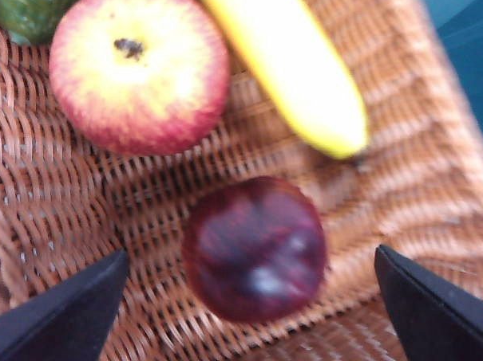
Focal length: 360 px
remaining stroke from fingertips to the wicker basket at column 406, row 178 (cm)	5
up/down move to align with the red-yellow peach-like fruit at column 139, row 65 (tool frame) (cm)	6 up
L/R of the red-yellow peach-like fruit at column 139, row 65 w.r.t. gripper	left
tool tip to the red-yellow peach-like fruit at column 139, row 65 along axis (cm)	3
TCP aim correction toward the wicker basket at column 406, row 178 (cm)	7 to the right / 1 up
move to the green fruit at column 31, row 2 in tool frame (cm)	9 to the left / 8 up / 6 forward
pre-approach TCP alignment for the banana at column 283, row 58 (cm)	1 to the right / 6 up
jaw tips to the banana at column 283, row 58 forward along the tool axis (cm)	6
